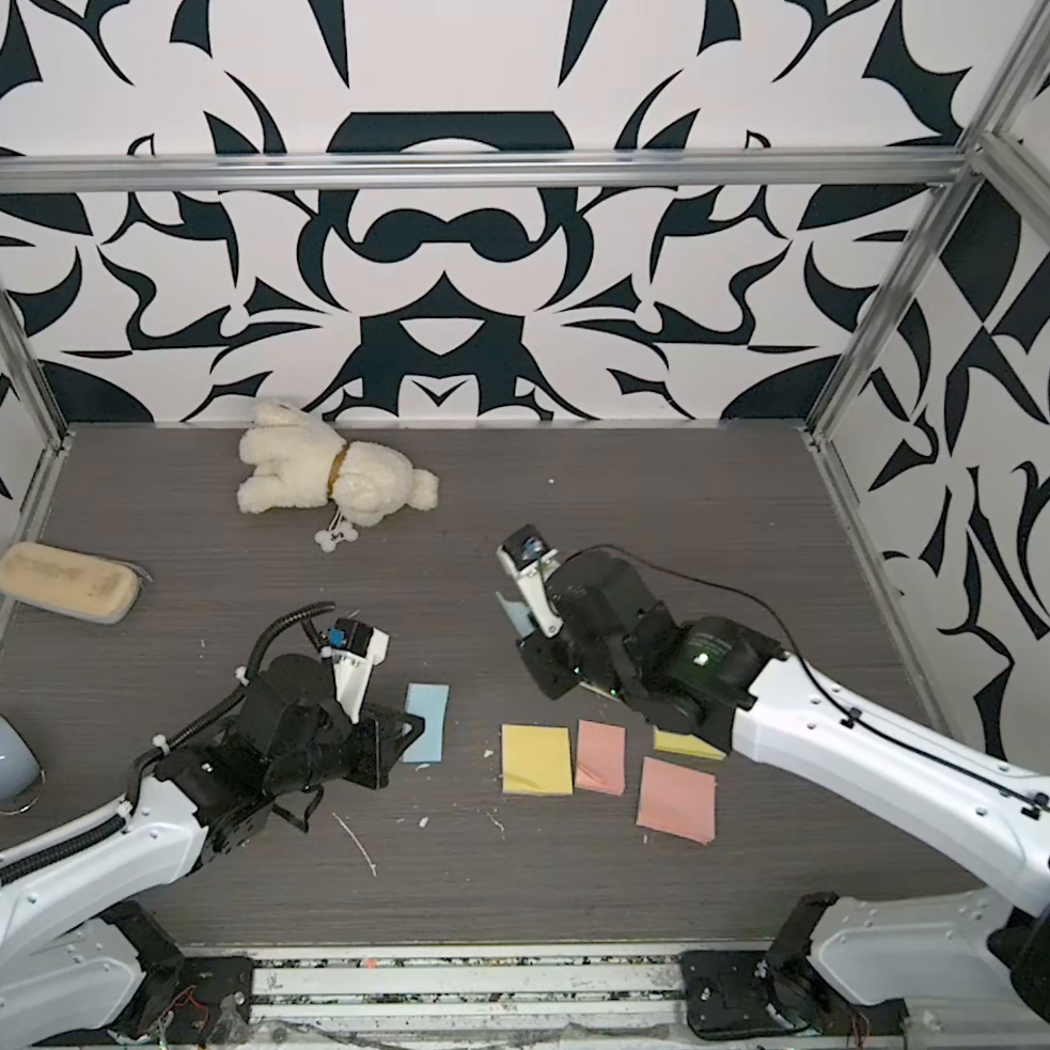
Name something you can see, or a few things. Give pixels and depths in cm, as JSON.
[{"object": "large pink memo pad", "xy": [672, 798], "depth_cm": 86.6}, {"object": "yellow memo pad", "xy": [532, 761], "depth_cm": 90.3}, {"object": "beige oval sponge", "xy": [52, 578], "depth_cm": 99.7}, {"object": "cream plush teddy bear", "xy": [288, 453], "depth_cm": 105.4}]
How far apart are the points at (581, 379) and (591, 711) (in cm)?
51.3
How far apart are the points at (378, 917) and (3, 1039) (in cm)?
37.4
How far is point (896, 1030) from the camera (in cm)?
73.3
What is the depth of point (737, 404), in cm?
122.8
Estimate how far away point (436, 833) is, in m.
0.85
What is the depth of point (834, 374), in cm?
118.9
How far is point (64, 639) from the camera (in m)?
1.01
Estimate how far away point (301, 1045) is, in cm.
73.2
